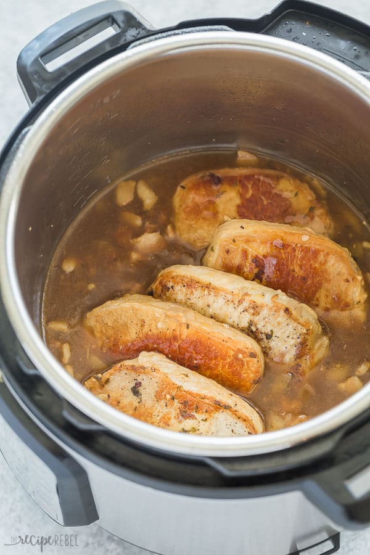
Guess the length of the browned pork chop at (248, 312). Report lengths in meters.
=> I'd put the browned pork chop at (248, 312) at 0.113 m.
